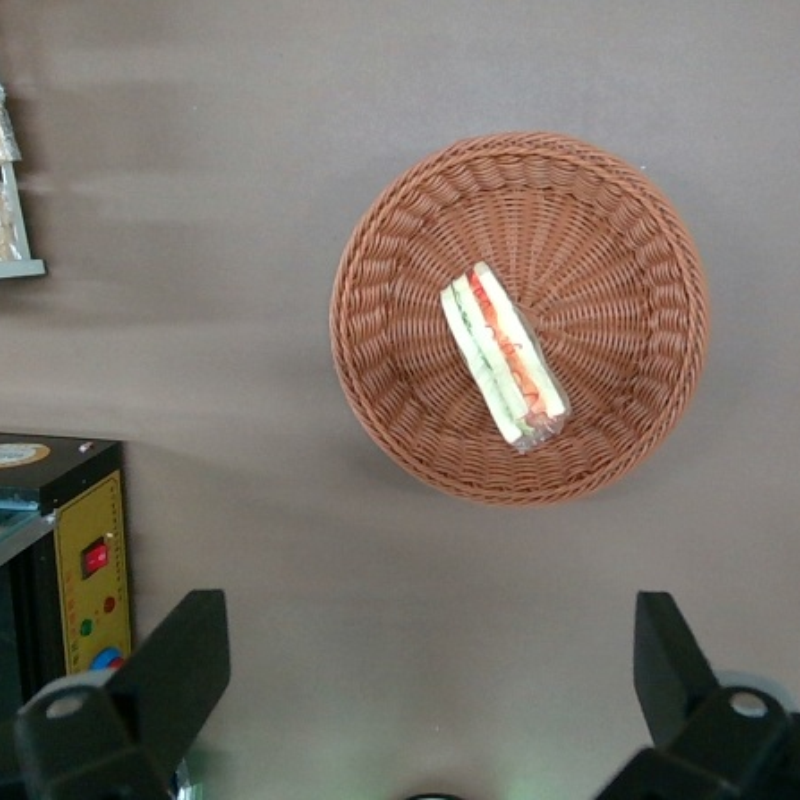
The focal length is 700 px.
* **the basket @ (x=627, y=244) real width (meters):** 0.291
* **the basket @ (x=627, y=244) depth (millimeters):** 559
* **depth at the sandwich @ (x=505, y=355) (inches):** 19.9
